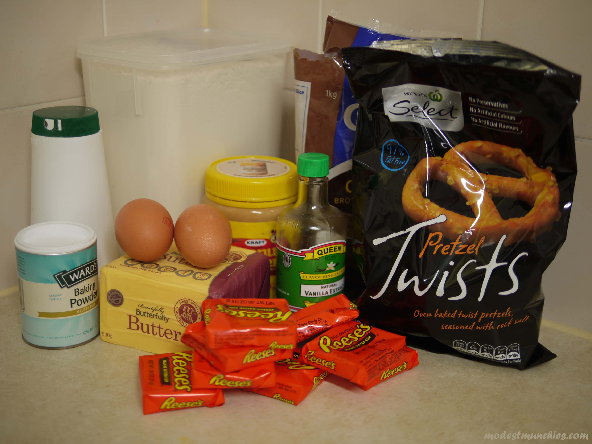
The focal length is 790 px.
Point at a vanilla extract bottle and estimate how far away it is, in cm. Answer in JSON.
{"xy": [311, 239], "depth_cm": 65.7}
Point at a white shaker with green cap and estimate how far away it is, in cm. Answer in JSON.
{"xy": [71, 173], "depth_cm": 65.2}
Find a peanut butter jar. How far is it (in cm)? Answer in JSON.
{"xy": [253, 199], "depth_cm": 67.0}
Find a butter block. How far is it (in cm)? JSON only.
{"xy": [172, 295], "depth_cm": 60.6}
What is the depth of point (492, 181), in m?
0.605
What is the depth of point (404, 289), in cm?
62.8
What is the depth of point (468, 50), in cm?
59.7
